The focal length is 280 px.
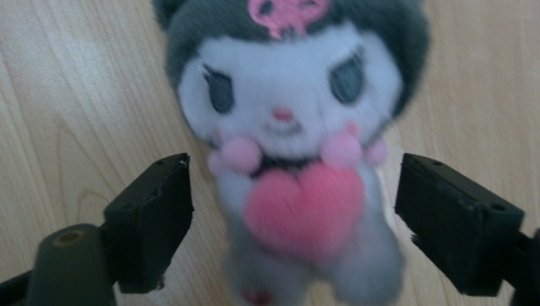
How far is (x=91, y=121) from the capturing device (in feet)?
0.37

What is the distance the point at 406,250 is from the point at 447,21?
9.9 centimetres

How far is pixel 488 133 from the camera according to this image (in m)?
0.12

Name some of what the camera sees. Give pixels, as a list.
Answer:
- pink heart [303, 208]
- plush toy [289, 128]

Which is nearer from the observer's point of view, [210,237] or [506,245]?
[506,245]

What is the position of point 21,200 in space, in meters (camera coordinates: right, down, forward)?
(-0.105, 0.020, 0.116)

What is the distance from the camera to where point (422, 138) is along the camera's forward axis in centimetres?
11.7

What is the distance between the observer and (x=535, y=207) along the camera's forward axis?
0.12 m

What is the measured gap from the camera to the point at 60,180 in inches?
4.54

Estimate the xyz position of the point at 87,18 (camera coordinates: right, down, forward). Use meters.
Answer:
(-0.071, -0.052, 0.107)

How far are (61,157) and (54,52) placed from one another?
0.137 ft

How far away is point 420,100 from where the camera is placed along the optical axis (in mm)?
115

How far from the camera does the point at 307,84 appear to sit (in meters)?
0.07

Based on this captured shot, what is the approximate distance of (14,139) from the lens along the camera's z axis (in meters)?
0.11

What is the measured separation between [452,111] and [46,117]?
16.8cm

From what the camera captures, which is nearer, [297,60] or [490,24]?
[297,60]
